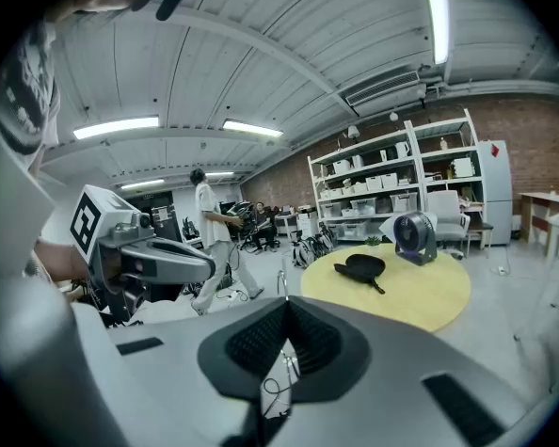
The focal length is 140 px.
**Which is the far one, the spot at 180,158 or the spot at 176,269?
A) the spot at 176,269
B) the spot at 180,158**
B)

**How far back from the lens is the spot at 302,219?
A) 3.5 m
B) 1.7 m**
A)

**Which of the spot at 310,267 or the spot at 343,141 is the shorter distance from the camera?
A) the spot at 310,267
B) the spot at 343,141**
A)

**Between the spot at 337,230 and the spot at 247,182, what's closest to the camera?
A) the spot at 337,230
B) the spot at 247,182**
A)

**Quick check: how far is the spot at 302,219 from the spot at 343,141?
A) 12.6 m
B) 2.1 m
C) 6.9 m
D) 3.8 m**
B)

